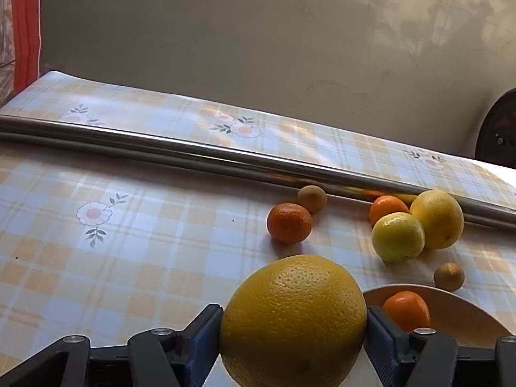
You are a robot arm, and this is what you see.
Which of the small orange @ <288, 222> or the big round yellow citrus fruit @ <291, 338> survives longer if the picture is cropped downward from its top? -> the big round yellow citrus fruit
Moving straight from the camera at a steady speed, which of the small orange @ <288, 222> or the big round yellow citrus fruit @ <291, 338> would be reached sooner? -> the big round yellow citrus fruit
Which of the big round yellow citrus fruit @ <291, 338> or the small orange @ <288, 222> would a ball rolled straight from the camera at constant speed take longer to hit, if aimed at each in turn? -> the small orange
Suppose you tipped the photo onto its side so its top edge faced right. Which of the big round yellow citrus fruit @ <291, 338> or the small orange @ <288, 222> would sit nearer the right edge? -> the small orange
